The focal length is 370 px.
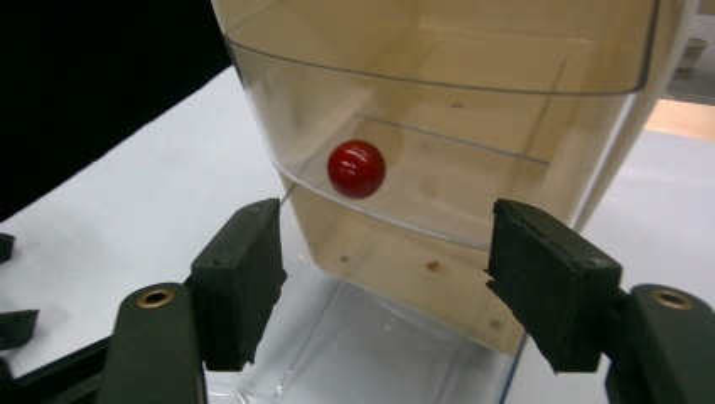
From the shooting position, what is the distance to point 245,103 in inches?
16.57

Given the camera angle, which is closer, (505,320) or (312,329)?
(505,320)

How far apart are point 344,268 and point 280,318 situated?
52mm

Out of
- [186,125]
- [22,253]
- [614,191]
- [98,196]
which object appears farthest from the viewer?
[186,125]

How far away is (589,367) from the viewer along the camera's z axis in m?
0.07

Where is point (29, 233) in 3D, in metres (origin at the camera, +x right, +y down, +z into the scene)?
(-0.286, 0.028, 0.318)

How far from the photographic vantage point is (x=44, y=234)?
312mm

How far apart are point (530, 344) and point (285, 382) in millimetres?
136

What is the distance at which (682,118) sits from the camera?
320 mm

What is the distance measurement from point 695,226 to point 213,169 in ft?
1.22

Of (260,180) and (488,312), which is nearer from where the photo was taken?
(488,312)

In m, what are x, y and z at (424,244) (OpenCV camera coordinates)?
(0.040, 0.026, 0.221)

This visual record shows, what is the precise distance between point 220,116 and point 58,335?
0.828 ft

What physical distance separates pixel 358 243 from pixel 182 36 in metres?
0.81

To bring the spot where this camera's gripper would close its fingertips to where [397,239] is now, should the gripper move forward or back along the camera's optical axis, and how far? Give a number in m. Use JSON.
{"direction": "forward", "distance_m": 0.115}

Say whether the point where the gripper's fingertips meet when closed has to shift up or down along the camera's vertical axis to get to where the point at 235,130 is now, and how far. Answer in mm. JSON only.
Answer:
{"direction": "up", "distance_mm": 81}

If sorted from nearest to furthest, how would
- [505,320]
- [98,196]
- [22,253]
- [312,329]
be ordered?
1. [505,320]
2. [312,329]
3. [22,253]
4. [98,196]

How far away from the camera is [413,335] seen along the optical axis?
0.693ft

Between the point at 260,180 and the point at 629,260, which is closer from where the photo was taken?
the point at 629,260

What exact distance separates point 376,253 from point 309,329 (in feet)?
0.20

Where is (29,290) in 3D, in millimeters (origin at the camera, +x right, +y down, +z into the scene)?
(-246, 67, 273)

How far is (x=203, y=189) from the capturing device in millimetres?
326

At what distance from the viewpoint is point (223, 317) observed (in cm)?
7.1

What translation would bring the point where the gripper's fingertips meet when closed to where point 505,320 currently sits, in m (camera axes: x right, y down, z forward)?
(0.069, 0.056, 0.080)

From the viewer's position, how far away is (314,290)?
241 mm

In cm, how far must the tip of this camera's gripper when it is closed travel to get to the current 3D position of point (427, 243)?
11.5

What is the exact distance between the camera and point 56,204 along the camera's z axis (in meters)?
0.34
